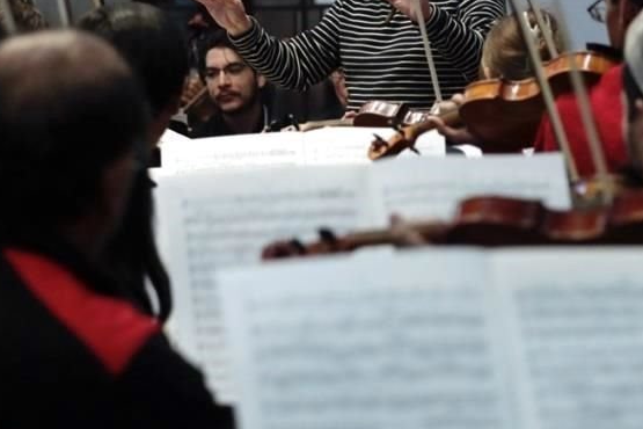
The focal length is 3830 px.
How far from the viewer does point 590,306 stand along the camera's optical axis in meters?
2.69

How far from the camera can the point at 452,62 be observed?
7.05 m

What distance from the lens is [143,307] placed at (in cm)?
391

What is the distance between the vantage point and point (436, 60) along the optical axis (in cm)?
709

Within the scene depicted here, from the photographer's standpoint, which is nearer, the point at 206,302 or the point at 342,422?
the point at 342,422

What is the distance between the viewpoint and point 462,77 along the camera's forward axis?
7.11m

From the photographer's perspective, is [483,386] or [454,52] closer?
[483,386]

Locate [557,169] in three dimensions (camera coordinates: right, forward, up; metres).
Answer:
(0.26, 4.16, 0.05)

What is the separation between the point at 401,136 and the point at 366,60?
49.3 inches

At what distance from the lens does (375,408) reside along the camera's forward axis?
2.59 m

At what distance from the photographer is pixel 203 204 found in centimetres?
402

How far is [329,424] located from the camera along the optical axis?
101 inches

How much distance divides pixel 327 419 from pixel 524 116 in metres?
3.44

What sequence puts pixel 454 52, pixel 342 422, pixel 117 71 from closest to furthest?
pixel 342 422, pixel 117 71, pixel 454 52

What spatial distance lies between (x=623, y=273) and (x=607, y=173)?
6.49 feet

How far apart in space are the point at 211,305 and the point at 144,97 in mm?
697

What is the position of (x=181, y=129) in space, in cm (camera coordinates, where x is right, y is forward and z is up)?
(-36, 983, 22)

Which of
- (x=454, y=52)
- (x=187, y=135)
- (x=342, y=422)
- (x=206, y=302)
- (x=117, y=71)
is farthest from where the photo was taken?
(x=187, y=135)

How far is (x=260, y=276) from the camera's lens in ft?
8.51

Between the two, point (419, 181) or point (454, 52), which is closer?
point (419, 181)

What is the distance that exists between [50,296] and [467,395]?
1.83 ft

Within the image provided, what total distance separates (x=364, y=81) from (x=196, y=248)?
3.31 metres

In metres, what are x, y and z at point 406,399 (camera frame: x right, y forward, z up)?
(0.06, 2.60, -0.13)
